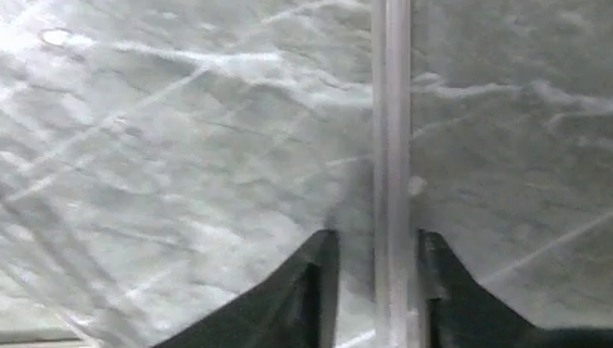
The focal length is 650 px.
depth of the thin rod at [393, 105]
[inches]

Roughly 5.4 inches

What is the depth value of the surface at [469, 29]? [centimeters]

Roughly 12.8 centimeters

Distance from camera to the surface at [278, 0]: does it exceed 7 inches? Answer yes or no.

No

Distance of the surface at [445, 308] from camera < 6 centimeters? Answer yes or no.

No

